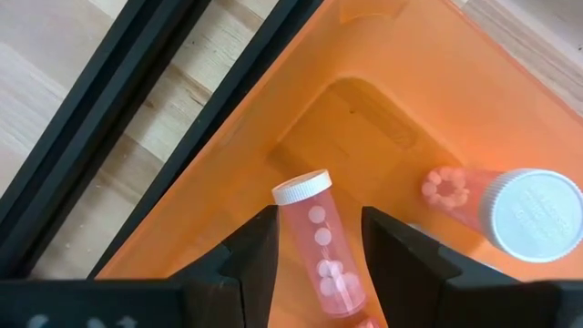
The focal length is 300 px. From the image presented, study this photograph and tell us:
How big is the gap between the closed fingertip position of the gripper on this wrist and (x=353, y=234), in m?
0.04

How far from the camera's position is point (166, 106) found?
0.489 feet

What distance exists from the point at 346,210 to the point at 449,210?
0.150 feet

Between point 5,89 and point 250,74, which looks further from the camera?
point 5,89

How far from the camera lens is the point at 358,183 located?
0.14 meters

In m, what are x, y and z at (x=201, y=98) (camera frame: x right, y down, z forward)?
(-0.046, -0.034, 0.148)

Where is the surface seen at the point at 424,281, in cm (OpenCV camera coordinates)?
(2.8, 2.5, 6.3)

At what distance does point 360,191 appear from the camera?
14.5 cm

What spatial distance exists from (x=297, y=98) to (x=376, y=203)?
64 millimetres

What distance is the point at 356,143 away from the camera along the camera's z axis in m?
0.14

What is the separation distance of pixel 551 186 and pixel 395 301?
0.05 m

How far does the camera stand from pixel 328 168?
5.72 inches

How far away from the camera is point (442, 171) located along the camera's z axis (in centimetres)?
13.7

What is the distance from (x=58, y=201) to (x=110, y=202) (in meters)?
0.02

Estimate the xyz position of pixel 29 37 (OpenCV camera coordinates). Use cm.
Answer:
(-13.6, -6.7, 15.1)

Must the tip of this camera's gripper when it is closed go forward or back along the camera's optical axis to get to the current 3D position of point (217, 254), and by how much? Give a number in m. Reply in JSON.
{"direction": "back", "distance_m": 0.041}

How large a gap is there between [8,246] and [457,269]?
7.40 inches

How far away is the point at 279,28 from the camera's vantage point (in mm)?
133

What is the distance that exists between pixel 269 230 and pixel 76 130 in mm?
111

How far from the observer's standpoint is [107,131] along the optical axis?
0.470 ft

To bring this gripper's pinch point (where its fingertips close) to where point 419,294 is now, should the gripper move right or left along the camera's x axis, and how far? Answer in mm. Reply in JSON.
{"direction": "right", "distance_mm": 18}

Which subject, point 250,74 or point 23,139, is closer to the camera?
point 250,74

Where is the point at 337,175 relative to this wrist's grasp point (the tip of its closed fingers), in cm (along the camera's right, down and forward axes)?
(1.1, -1.5, 3.6)

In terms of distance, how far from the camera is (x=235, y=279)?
5.8 centimetres
